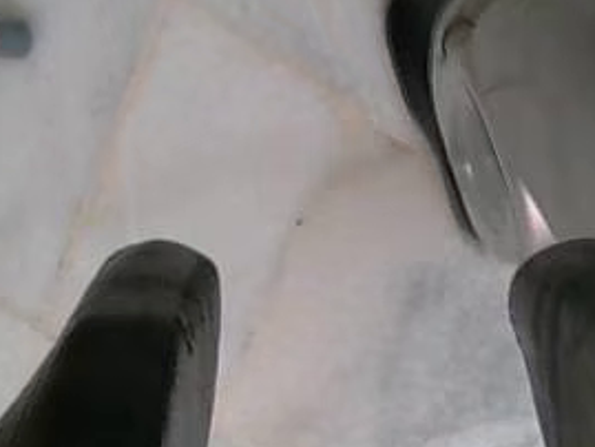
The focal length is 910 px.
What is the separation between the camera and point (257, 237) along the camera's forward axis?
634mm

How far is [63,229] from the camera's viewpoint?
0.646 meters

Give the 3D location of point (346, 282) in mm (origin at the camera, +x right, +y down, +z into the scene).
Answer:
(35, 41, 634)

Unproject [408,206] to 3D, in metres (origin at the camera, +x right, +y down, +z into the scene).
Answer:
(0.076, -0.011, 0.621)

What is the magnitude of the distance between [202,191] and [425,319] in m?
0.180

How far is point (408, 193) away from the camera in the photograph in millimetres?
620

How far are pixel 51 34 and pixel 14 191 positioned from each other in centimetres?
11.4

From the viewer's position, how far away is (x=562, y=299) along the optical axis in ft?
0.268

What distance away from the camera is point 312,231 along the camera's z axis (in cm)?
63.0

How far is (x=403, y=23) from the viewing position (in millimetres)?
600

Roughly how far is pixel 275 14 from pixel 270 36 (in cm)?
1.5

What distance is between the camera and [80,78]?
0.628 meters

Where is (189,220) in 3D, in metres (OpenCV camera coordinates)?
(-0.075, -0.002, 0.636)

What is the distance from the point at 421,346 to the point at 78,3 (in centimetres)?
33.5

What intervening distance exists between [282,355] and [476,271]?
0.149m

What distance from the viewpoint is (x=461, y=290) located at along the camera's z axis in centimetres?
62.7

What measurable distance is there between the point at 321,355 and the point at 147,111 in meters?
0.210

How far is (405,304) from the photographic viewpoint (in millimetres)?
632
